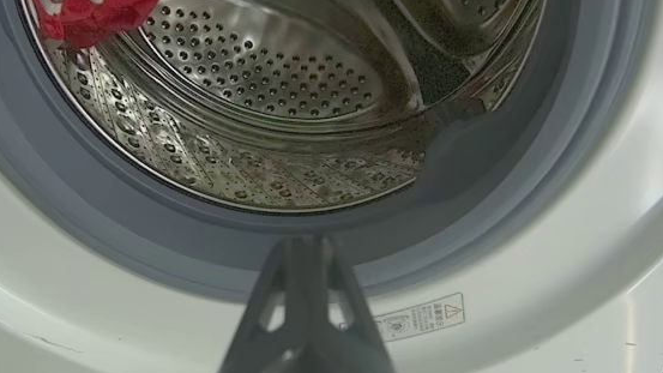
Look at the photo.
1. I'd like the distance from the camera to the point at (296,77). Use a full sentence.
Relative to the camera, the point at (296,77) sits at a depth of 726 mm.
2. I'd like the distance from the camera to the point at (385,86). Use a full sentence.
Relative to the camera, the point at (385,86) sits at a depth of 729 mm.
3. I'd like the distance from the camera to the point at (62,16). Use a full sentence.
Relative to the camera, the point at (62,16) sits at a depth of 407 mm.
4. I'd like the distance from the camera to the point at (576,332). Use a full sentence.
Relative to the camera, the point at (576,332) sits at a depth of 357 mm.
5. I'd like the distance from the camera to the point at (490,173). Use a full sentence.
Relative to the camera, the point at (490,173) sits at a depth of 336 mm.
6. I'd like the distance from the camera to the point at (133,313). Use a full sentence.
Relative to the camera, the point at (133,313) sits at a depth of 385 mm.
